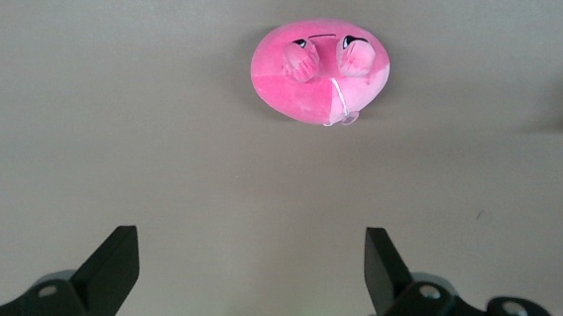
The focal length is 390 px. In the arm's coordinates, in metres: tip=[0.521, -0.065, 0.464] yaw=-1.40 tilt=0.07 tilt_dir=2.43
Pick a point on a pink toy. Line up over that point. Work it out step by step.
Pink toy: at (321, 70)
Spot straight below the gripper: (282, 113)
Error right in the picture ≈ 0.050 m
Error up in the picture ≈ 0.062 m
Picture right, in the arm's axes = (cos(yaw), sin(yaw)) = (cos(-1.40), sin(-1.40)) = (0.170, -0.985)
Picture up, in the arm's axes = (-sin(yaw), cos(yaw)) = (0.985, 0.170)
Move = error right · picture right + error up · picture up = 0.050 · (0.170, -0.985) + 0.062 · (0.985, 0.170) = (0.070, -0.039) m
New position = tip + move = (0.521, -0.065) + (0.070, -0.039) = (0.591, -0.104) m
Length of the move = √(0.070² + (-0.039)²) = 0.080 m
Lined up before the move (within 0.02 m)? 0.080 ≥ 0.02, so no
